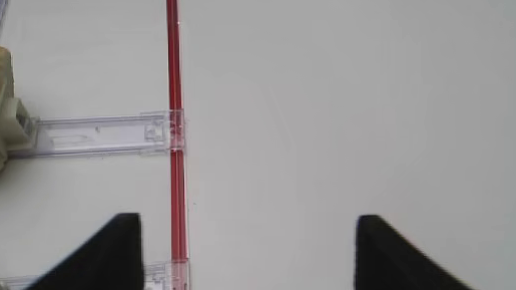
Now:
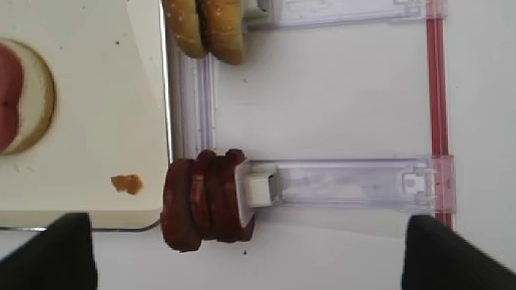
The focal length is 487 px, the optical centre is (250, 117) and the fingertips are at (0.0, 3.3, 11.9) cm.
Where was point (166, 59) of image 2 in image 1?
out of view
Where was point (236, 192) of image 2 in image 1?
out of view
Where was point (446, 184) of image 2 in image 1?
[183, 288]
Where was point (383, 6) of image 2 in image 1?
[135, 141]
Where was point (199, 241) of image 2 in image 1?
out of view
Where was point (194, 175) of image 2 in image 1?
out of view
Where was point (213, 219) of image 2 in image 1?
out of view
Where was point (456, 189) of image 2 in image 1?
out of view
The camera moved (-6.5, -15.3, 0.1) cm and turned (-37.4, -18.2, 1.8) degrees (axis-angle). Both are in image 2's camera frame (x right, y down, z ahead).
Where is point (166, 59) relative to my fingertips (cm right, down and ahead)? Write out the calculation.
Same point in image 1: out of view, so can't triangulate
Depth by eye: about 35.8 cm
Right of the camera = (x - centre x) * depth / focal length = (166 - 250) * 35.8 / 487 = -6.2 cm
Down from the camera = (y - centre y) * depth / focal length = (59 - 117) * 35.8 / 487 = -4.3 cm
From the fingertips = (right, down, depth) - fingertips = (-6.2, -4.3, 35.8) - (0.0, 3.3, 11.9) = (-6.2, -7.6, 23.9) cm
Would the fingertips close on that exact spot? no
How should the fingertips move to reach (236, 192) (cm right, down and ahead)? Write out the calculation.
Same point in image 1: out of view, so can't triangulate
Depth by eye: about 30.2 cm
Right of the camera = (x - centre x) * depth / focal length = (236 - 250) * 30.2 / 487 = -0.9 cm
Down from the camera = (y - centre y) * depth / focal length = (192 - 117) * 30.2 / 487 = 4.7 cm
From the fingertips = (right, down, depth) - fingertips = (-0.9, 4.7, 30.2) - (0.0, 3.3, 11.9) = (-0.9, 1.4, 18.3) cm
Would the fingertips close on that exact spot? no
